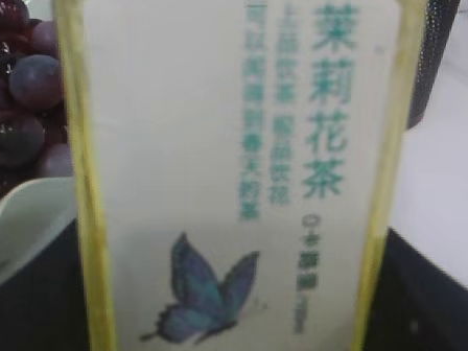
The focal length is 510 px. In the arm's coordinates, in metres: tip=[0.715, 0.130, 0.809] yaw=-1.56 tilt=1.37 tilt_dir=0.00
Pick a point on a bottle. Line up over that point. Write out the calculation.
Bottle: pixel (239, 13)
Spot straight below the gripper: below the image
Offset right in the image ≈ -0.004 m
Offset up in the image ≈ -0.016 m (measured parallel to the ground, though from here the point appears above the landing spot)
Image right, in the arm's axes = (cos(yaw), sin(yaw)) = (cos(-1.56), sin(-1.56)) = (0.011, -1.000)
Image up, in the arm's axes = (-sin(yaw), cos(yaw)) = (1.000, 0.011)
Move = offset right × image right + offset up × image up = -0.004 × (0.011, -1.000) + (-0.016) × (1.000, 0.011) = (-0.016, 0.004) m
Goal = tip + move = (0.715, 0.130) + (-0.016, 0.004) = (0.699, 0.134) m
Distance to move = √((-0.016)² + 0.004²) = 0.016 m
Already lined up (within 0.02 m)? 0.016 < 0.02, so yes
